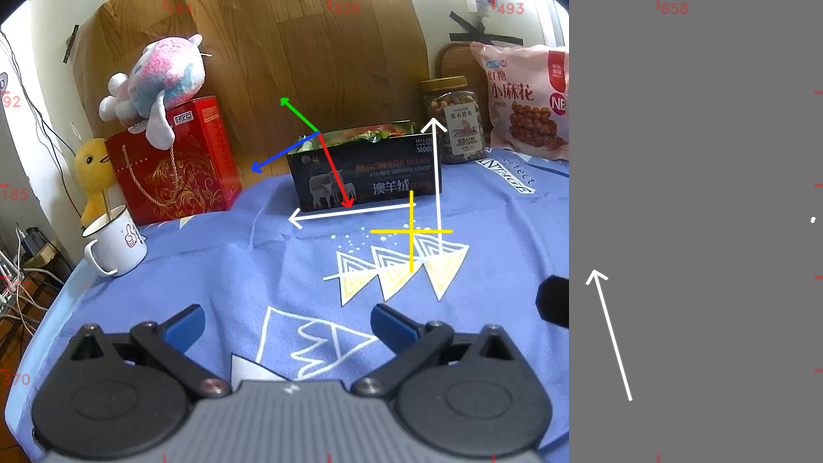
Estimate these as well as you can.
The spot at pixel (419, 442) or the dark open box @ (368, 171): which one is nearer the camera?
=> spot at pixel (419, 442)
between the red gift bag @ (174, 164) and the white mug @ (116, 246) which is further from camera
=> red gift bag
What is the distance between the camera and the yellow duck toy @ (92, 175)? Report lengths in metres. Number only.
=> 0.388
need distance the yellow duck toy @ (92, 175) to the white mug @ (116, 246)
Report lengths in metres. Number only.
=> 0.194
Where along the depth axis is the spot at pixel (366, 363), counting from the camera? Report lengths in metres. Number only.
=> 0.161
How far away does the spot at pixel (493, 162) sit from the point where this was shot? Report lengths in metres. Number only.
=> 0.332
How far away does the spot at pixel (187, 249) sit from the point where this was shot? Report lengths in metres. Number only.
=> 0.344
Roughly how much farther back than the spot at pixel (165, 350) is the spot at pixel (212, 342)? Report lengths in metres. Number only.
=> 0.135
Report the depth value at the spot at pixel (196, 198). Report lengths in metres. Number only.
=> 0.429
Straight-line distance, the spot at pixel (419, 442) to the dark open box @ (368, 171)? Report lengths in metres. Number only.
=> 0.314
